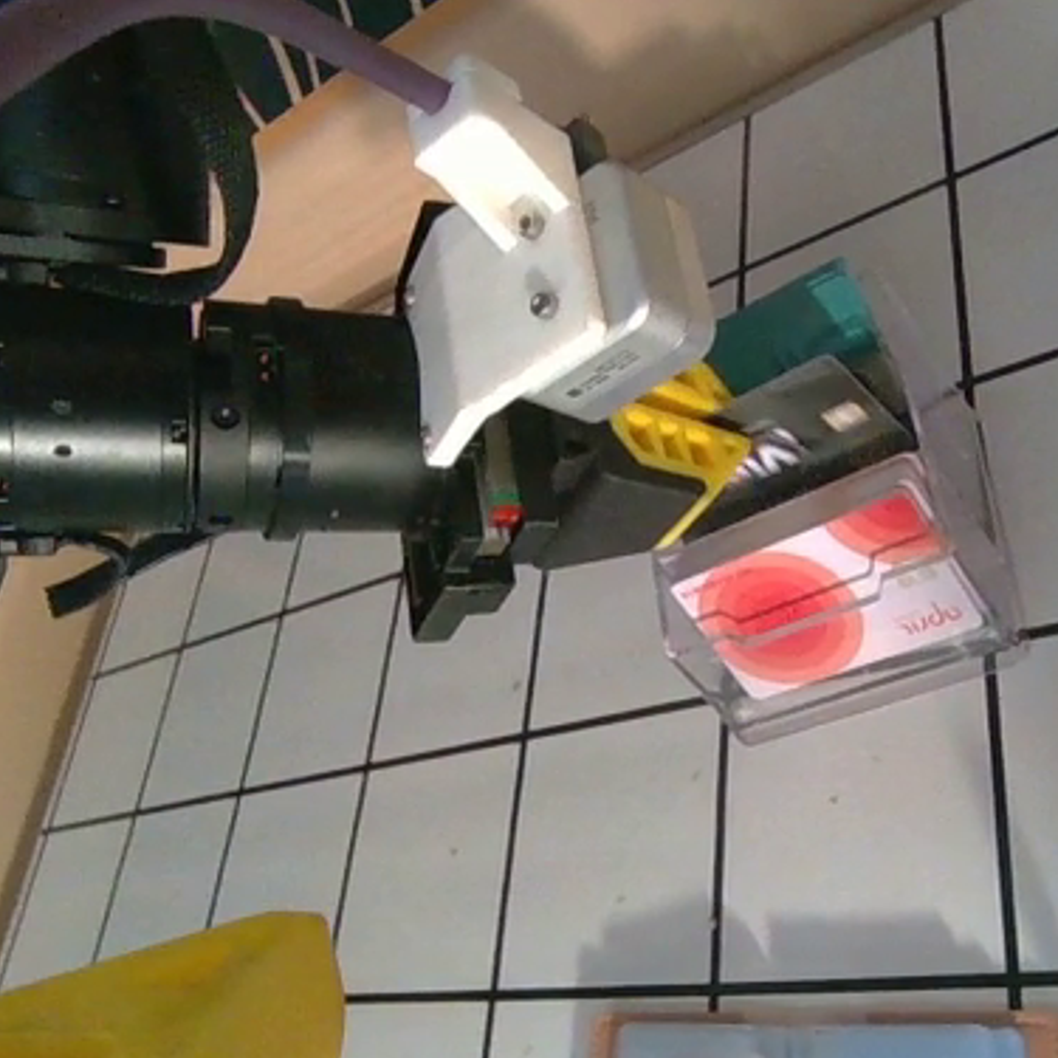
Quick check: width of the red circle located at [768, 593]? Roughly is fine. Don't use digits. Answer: Five centimetres.
